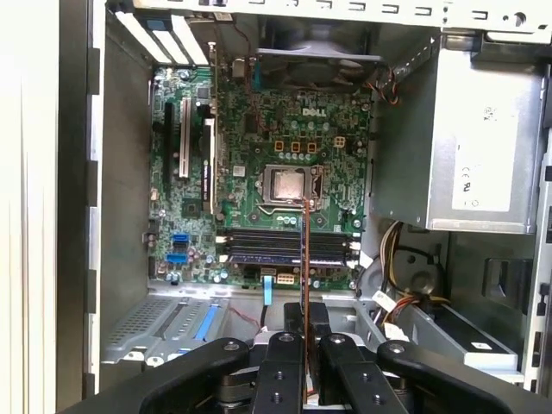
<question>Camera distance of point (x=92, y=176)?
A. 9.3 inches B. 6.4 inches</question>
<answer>A</answer>
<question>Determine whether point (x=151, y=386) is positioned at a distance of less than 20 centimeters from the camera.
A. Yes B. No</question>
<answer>A</answer>
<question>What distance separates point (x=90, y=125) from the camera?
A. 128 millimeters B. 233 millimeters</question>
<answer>B</answer>
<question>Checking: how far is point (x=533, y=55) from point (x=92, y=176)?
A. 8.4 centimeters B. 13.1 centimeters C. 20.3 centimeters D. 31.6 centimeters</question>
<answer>D</answer>
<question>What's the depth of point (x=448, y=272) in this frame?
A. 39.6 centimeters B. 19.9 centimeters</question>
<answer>A</answer>
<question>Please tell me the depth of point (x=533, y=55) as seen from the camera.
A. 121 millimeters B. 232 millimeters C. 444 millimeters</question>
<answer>B</answer>
